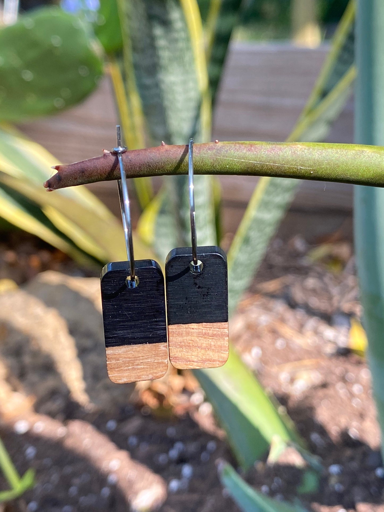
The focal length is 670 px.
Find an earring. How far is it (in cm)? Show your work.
Pixel: (133, 306)
Opposite edges: (118, 126), (139, 380)
Size in pixels = √((139 - 118)² + (380 - 126)²) = 255 px
True size ≈ 5.0 cm
Distance = focal length × true size / size in pixels = 670 × 5.0 / 255 = 13.1 cm
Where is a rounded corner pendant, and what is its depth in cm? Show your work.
Pixel: (197, 308)
Opposite edges: (197, 247), (198, 367)
Size in pixels = √((198 - 197)² + (367 - 247)²) = 120 px
True size ≈ 2.3 cm
Distance = focal length × true size / size in pixels = 670 × 2.3 / 120 = 12.8 cm
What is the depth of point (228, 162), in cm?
11.3
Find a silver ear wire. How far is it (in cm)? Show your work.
Pixel: (125, 209)
Opposite edges: (118, 124), (133, 287)
Size in pixels = √((133 - 118)² + (287 - 124)²) = 164 px
True size ≈ 3.0 cm
Distance = focal length × true size / size in pixels = 670 × 3.0 / 164 = 12.3 cm
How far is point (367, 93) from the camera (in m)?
0.15
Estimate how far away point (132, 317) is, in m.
0.13
